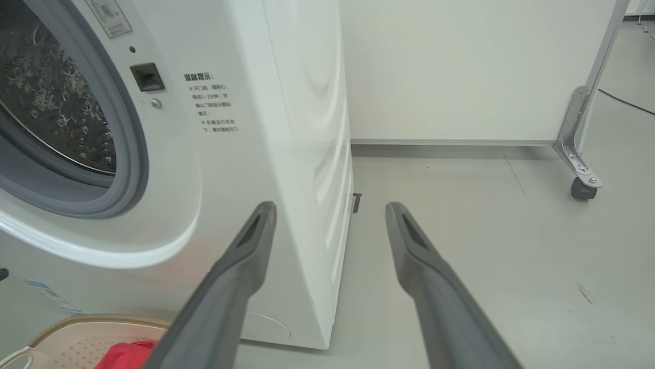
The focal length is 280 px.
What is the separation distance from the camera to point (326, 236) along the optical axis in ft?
1.480

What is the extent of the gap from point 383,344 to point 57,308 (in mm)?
761

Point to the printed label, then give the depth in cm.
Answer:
(211, 105), 21.7 cm

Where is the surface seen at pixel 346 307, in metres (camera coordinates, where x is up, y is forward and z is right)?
(-0.256, 0.566, 0.039)

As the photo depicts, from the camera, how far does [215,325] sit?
62 millimetres

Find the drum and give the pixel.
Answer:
(56, 105)

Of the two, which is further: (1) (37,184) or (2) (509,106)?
(2) (509,106)

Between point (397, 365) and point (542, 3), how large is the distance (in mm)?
846

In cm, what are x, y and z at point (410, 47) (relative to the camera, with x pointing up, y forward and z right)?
(35.9, 76.3, 21.6)

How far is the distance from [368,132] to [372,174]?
137mm

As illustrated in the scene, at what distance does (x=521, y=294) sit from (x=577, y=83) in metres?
0.583

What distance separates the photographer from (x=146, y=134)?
0.267m

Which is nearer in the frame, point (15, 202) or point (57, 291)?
point (15, 202)

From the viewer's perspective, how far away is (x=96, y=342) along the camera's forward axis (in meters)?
0.441

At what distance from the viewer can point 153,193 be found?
0.316 meters

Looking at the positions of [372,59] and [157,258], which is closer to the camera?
[157,258]

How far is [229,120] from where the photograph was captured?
0.223 m

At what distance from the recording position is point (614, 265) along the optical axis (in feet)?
1.907

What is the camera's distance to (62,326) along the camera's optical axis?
412mm
